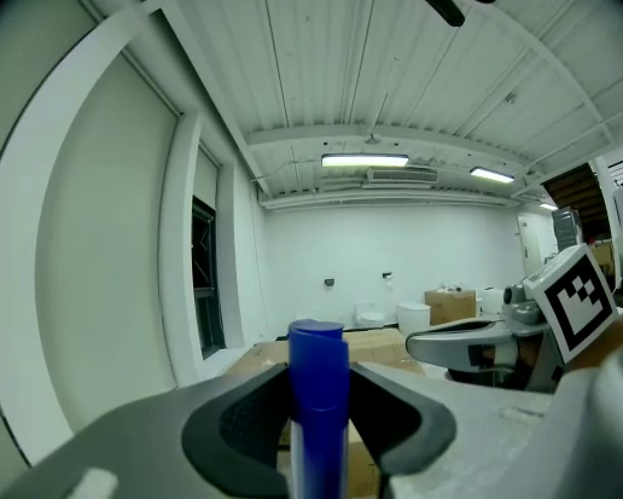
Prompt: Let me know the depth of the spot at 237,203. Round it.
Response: 195 cm

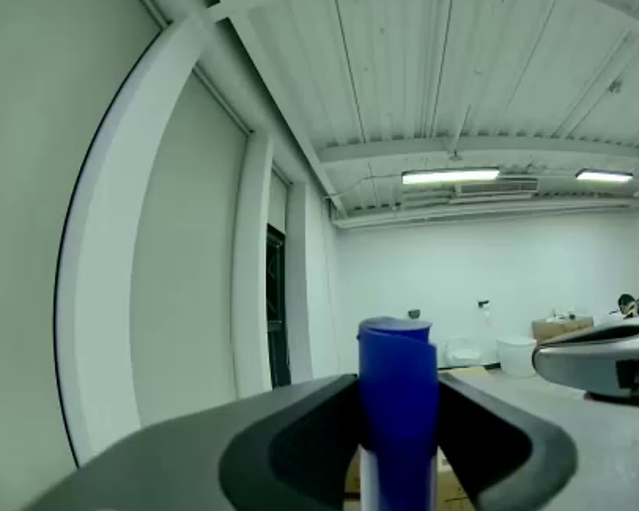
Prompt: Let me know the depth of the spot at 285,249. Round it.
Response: 235 cm

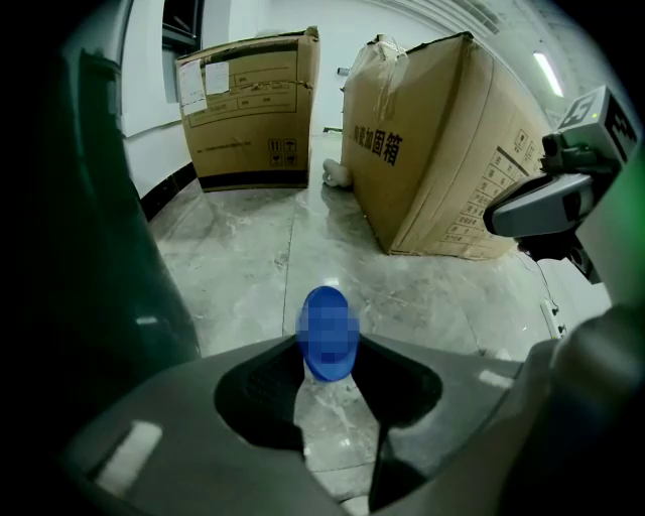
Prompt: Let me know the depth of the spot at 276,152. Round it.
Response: 43 cm

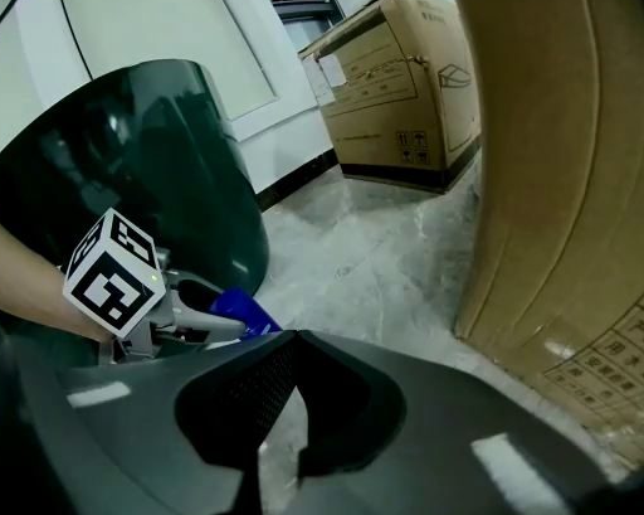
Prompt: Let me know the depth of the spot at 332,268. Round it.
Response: 44 cm

